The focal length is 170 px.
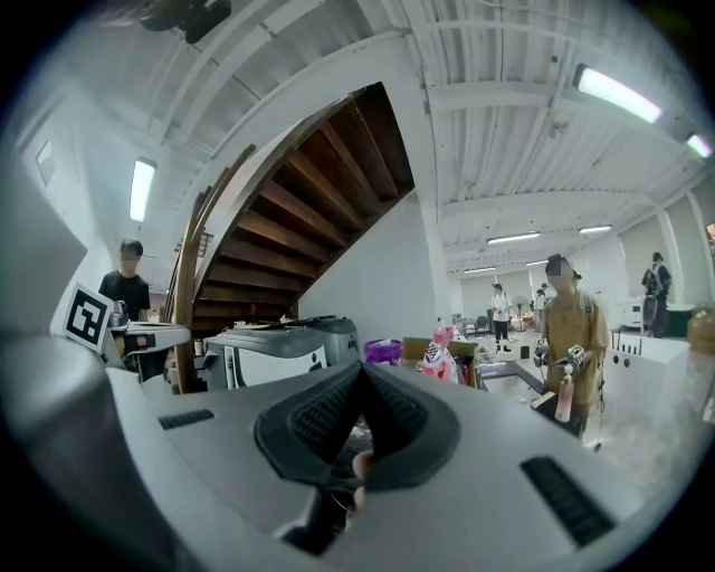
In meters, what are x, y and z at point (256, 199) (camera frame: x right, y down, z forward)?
(-0.692, -0.586, 0.957)

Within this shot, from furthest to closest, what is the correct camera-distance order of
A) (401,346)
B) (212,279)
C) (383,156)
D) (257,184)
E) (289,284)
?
(289,284) > (383,156) > (212,279) > (257,184) > (401,346)

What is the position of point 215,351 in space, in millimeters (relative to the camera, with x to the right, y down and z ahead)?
(-771, 350, 704)

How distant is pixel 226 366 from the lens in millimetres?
665

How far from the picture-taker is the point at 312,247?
170.5 cm

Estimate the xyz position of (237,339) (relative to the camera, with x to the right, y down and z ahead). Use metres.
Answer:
(-0.608, 0.265, 0.713)

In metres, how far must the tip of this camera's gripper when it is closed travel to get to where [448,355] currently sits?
0.498

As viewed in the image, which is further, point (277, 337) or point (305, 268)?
point (305, 268)

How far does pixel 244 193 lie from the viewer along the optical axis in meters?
0.898

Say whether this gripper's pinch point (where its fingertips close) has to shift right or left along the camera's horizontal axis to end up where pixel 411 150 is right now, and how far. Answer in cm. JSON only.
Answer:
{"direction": "right", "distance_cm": 41.7}

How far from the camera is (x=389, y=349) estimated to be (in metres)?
0.623

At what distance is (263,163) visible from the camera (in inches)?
34.02

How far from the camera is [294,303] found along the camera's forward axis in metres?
2.235

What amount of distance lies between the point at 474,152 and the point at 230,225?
7.258 ft

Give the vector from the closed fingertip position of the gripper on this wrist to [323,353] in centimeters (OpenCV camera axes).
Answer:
(-21.5, 36.9, 88.8)

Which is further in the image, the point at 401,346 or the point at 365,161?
the point at 365,161

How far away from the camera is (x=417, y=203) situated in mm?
1729

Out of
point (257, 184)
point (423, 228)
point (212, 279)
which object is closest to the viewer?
point (257, 184)

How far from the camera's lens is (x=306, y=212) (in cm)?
130.7

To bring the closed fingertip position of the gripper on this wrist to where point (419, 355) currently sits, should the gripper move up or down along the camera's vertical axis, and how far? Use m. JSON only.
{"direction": "down", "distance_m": 0.456}

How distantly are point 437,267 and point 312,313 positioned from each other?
1631mm

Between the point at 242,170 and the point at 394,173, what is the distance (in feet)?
4.629

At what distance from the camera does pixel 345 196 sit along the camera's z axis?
1474 millimetres

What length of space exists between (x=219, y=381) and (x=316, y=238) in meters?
1.447

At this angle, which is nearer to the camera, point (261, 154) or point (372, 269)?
point (261, 154)

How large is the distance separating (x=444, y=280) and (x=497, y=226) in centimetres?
188.1

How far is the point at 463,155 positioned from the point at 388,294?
5.416ft
